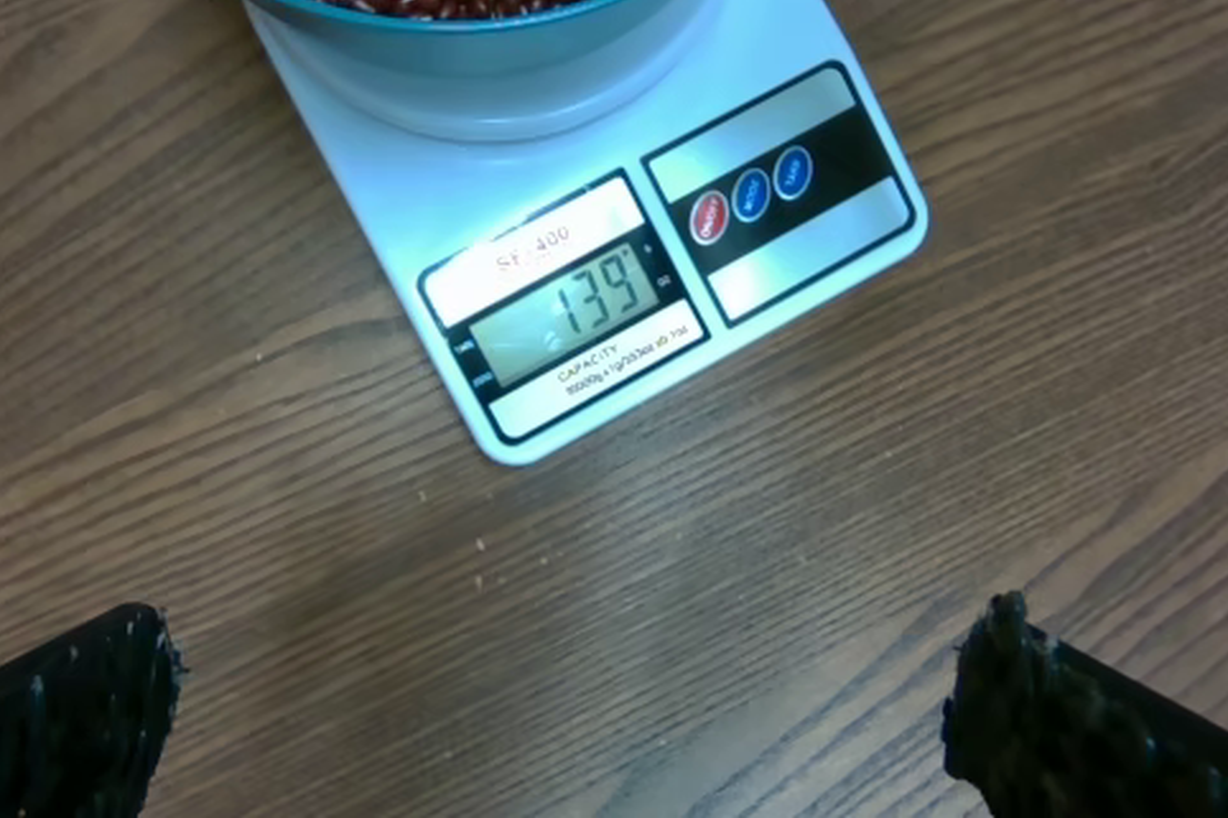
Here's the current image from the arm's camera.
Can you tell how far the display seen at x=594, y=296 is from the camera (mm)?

237 mm

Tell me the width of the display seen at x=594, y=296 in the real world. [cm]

2.0 cm

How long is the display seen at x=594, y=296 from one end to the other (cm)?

5.2 cm

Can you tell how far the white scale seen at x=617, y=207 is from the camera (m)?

0.237 m

